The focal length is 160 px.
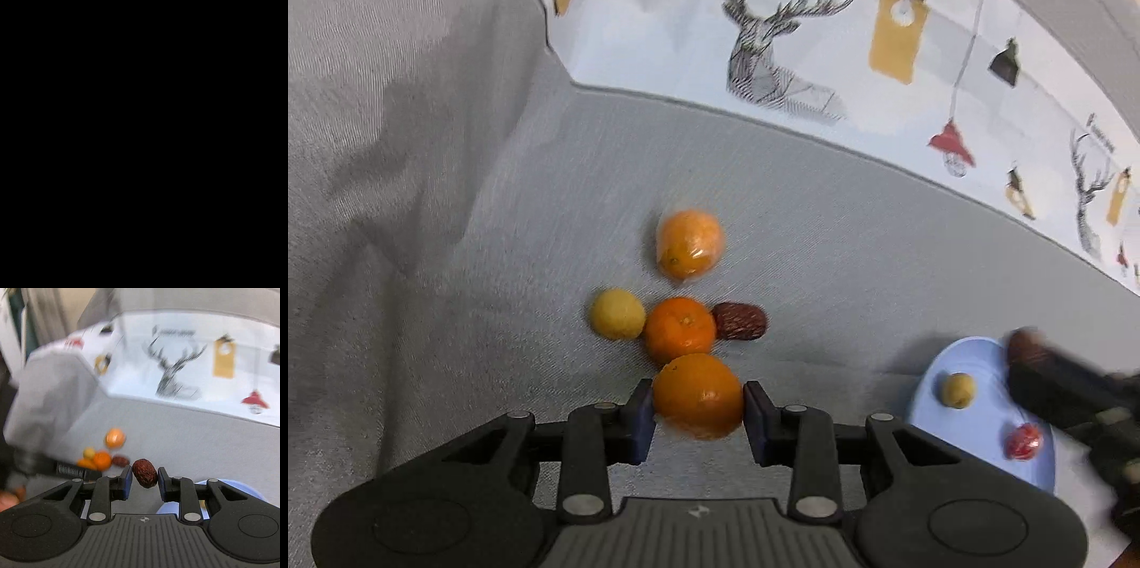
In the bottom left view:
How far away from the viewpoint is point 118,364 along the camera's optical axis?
1.655 feet

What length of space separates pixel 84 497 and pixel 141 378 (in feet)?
1.464

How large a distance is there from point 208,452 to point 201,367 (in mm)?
256

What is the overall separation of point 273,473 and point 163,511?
8.92 inches

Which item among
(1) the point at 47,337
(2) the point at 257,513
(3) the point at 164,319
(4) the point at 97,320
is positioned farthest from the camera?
(1) the point at 47,337

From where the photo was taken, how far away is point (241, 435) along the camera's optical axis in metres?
0.299

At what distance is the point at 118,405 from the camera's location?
16.86 inches

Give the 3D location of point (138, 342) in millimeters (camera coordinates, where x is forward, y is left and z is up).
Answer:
(471, 6, 274)

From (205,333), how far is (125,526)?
493 mm

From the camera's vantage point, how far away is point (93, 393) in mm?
428

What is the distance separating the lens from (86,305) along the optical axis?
0.514 m

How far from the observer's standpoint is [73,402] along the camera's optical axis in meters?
0.381

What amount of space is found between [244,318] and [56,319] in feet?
2.957

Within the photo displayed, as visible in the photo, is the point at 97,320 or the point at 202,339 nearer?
the point at 202,339

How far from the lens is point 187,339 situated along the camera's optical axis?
412 mm

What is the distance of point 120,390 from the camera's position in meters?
0.470

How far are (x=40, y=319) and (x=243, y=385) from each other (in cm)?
92.4

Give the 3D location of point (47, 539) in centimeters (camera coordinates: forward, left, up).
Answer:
(3.9, 3.2, -3.8)

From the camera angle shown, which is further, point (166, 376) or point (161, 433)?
point (166, 376)

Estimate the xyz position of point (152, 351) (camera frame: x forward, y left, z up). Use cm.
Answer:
(46.8, -3.9, 24.1)

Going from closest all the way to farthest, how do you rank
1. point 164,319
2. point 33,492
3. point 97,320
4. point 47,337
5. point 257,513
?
point 257,513 → point 33,492 → point 164,319 → point 97,320 → point 47,337

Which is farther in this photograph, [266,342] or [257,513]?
[266,342]

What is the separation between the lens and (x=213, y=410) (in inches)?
14.27
